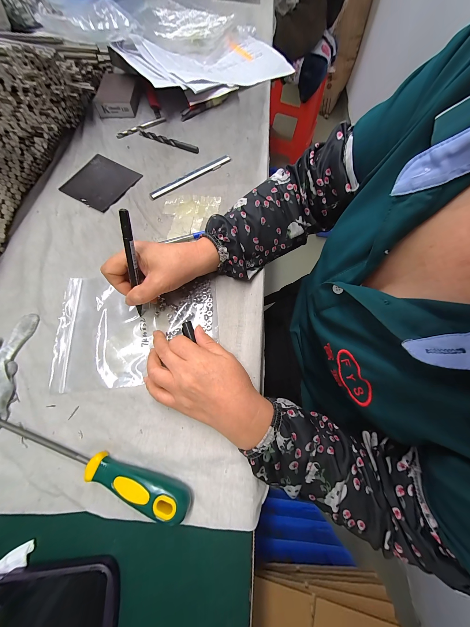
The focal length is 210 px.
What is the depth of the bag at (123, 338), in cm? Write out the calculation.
Edge pixels: (55, 338), (218, 337)
True size across the view ≈ 21.3 cm
Apparent size = √((218 − 55)² + (338 − 337)²) = 163 px
Distance = focal length × true size / apparent size = 210 × 21.3 / 163 = 27.4 cm
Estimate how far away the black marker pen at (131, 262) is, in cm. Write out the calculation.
Edge pixels: (123, 208), (141, 316)
True size across the view ≈ 12.2 cm
Apparent size = √((141 − 123)² + (316 − 208)²) = 109 px
Distance = focal length × true size / apparent size = 210 × 12.2 / 109 = 23.5 cm
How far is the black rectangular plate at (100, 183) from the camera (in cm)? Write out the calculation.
Edge pixels: (59, 189), (142, 175)
True size across the view ≈ 14.6 cm
Apparent size = √((142 − 59)² + (189 − 175)²) = 84 px
Distance = focal length × true size / apparent size = 210 × 14.6 / 84 = 36.5 cm
